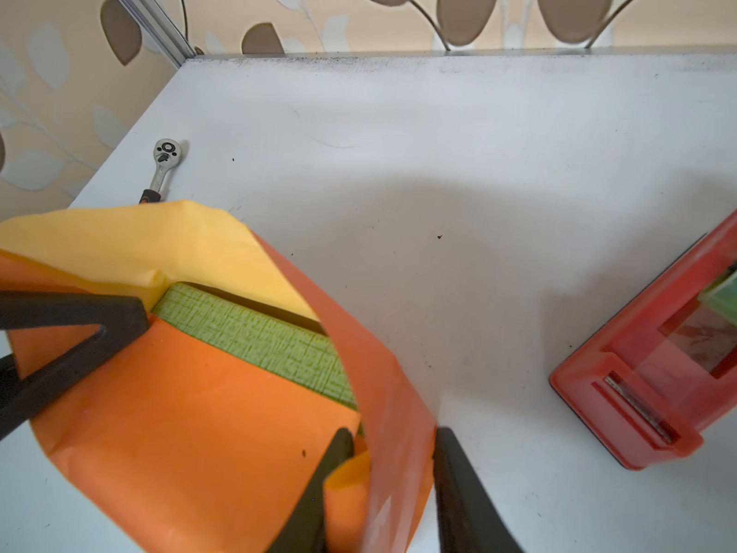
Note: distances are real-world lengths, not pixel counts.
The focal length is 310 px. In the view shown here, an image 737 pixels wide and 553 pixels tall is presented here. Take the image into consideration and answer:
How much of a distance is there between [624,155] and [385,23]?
1.086ft

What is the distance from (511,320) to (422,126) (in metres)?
0.216

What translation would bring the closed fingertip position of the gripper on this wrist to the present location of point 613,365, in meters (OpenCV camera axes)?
(0.107, -0.010, 0.040)

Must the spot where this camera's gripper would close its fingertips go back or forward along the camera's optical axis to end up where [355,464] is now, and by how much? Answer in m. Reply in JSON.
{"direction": "back", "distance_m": 0.025}

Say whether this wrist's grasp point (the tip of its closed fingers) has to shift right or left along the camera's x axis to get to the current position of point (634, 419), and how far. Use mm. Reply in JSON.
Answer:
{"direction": "right", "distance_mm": 115}

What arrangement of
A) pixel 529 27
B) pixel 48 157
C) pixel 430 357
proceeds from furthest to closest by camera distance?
pixel 48 157 > pixel 529 27 > pixel 430 357

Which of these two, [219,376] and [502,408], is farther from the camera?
[502,408]

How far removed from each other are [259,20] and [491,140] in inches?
16.66

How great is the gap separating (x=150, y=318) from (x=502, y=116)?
32.5cm

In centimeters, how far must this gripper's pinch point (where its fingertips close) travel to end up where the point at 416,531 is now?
10.5

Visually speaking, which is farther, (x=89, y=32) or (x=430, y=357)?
(x=89, y=32)

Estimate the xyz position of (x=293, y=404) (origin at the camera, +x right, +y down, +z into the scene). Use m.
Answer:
(-0.030, 0.048, 0.130)

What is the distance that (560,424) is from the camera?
0.612ft

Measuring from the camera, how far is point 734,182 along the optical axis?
0.203m

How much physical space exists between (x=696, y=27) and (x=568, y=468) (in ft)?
1.288

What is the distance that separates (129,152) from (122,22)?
0.232m

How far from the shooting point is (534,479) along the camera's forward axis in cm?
18.2

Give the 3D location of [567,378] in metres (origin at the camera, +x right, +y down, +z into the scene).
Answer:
(0.117, 0.056, 0.173)

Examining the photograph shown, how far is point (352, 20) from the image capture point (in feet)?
1.362

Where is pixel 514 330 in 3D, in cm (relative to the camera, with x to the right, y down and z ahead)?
(10.6, 3.6, 21.6)

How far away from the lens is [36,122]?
0.496m

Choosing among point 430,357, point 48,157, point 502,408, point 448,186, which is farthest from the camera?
point 48,157

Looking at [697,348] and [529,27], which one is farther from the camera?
[529,27]

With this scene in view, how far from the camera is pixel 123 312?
0.156 metres

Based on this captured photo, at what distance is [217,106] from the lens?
47.8 cm

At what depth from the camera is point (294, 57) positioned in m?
0.467

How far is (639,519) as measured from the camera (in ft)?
0.521
